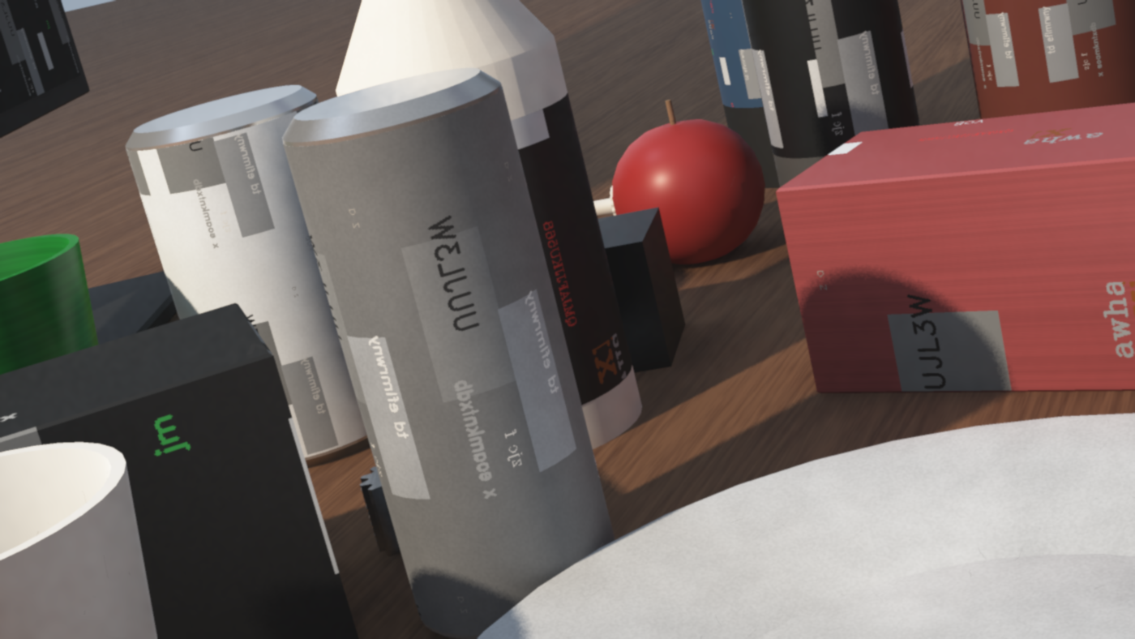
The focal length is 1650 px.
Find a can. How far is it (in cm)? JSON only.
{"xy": [451, 339], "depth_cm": 37.7}
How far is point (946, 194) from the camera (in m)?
0.47
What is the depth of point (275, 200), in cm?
53.8
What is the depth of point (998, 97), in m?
0.66
